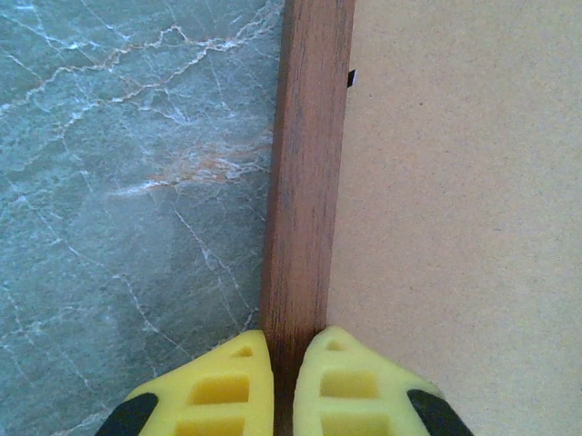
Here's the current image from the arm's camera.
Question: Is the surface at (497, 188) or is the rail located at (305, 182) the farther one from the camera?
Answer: the surface at (497, 188)

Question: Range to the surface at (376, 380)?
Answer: 6.9cm

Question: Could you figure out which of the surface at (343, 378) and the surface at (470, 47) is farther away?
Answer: the surface at (470, 47)

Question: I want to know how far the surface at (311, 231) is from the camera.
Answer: 9.0cm

